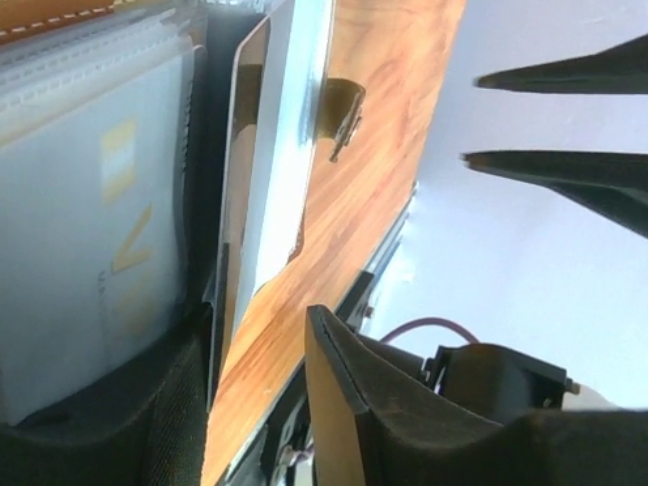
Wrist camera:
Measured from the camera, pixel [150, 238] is 0.10 meters away.
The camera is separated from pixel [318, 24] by 0.15 meters.
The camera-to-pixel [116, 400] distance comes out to 0.08 meters.
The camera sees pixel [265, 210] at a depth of 0.15 meters.
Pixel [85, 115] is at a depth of 0.07 meters.
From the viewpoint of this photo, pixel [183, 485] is 0.11 meters away.
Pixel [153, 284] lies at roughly 0.10 meters from the camera.
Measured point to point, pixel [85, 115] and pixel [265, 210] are 0.08 meters apart.
